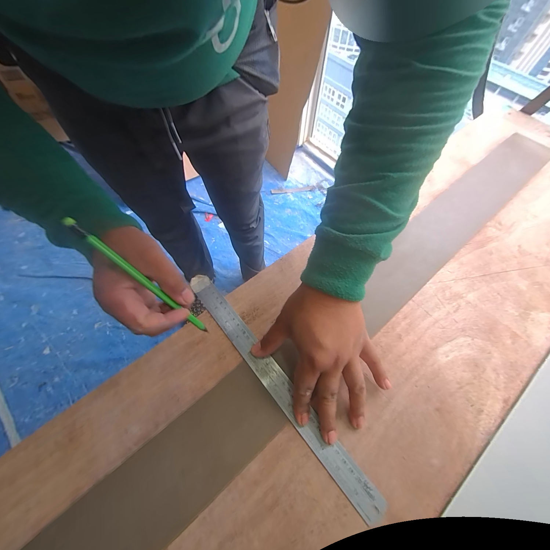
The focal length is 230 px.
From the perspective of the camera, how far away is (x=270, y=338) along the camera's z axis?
0.905 ft

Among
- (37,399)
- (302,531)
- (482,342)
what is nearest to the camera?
(302,531)

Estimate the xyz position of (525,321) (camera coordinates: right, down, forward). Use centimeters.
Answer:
(34.7, 6.4, 32.2)

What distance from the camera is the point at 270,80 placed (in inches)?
17.24

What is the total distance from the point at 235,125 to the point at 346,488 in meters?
0.55

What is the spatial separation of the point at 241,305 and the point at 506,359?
35.2cm

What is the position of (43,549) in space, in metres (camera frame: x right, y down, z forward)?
(-0.212, 0.251, 0.213)

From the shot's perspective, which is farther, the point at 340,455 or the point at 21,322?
the point at 21,322

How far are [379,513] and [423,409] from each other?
114mm

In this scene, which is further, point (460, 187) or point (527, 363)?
point (460, 187)

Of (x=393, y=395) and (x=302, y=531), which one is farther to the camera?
(x=393, y=395)

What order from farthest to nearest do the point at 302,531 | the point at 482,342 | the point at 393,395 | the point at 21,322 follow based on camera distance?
the point at 21,322 > the point at 482,342 > the point at 393,395 > the point at 302,531

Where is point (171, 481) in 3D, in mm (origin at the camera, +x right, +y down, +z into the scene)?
(-105, 210, 236)

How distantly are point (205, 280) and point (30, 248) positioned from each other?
4.090ft

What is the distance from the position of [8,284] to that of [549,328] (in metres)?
1.68

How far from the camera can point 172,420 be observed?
26.3 cm

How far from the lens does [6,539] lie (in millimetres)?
217

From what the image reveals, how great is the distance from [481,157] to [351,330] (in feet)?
1.67

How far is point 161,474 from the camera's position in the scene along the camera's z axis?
0.24 m

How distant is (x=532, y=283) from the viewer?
34.8 centimetres

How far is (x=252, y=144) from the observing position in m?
0.47

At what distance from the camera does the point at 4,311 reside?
957 mm

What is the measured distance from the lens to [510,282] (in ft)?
1.14
